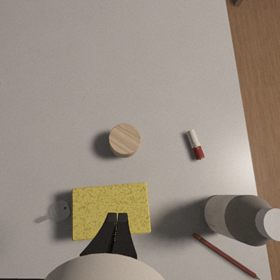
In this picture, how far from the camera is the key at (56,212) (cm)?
30.4
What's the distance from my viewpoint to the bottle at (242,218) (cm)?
23.0
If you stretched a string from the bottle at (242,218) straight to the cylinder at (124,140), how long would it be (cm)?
18.0
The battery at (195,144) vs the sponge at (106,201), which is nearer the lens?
sponge
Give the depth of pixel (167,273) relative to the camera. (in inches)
11.8
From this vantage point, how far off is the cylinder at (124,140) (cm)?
31.1
